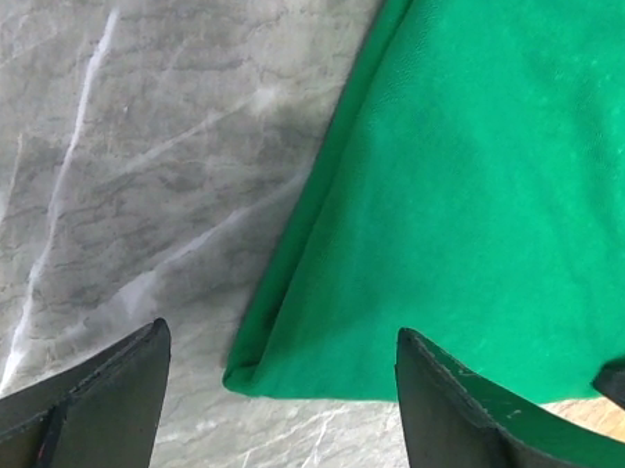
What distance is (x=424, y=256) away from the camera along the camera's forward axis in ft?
0.608

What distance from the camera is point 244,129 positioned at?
0.148 metres

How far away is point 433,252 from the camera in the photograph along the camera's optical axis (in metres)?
0.187

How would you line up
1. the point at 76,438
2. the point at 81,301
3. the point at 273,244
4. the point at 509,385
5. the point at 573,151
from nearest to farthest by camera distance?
1. the point at 76,438
2. the point at 81,301
3. the point at 273,244
4. the point at 573,151
5. the point at 509,385

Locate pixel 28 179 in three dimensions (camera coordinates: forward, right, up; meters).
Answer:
(0.127, -0.067, 0.013)

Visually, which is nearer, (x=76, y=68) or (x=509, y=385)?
(x=76, y=68)

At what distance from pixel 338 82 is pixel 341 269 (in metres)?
0.056

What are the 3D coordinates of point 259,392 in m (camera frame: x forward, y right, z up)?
(0.177, -0.017, -0.053)

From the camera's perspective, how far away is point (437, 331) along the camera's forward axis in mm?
205

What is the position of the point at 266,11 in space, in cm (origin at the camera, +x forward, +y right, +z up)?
(13.8, -1.1, 5.5)

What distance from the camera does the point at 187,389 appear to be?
177mm

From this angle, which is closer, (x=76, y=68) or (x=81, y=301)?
(x=76, y=68)

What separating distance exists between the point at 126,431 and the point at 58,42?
0.085m

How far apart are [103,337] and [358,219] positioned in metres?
0.083

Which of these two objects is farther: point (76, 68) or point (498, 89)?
point (498, 89)

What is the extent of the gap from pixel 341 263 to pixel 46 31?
0.326 feet

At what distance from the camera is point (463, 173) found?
178mm

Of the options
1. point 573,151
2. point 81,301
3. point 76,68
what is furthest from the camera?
point 573,151

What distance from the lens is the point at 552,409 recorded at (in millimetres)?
307

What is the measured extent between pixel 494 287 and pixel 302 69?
0.114 metres

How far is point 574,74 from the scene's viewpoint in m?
0.185

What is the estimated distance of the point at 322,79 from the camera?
0.153 m

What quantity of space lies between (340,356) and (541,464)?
0.129 m
